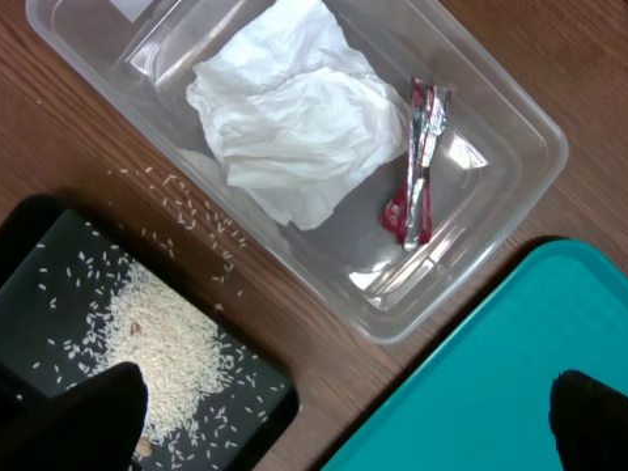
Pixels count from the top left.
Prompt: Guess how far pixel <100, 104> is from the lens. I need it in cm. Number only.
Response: 37.5

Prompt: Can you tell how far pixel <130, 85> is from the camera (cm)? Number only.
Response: 36.7

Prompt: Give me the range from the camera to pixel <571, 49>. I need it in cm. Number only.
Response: 35.9

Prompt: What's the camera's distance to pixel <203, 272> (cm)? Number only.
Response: 37.7

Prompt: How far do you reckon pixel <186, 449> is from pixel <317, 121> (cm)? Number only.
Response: 30.2

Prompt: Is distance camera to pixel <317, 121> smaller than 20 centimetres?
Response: no

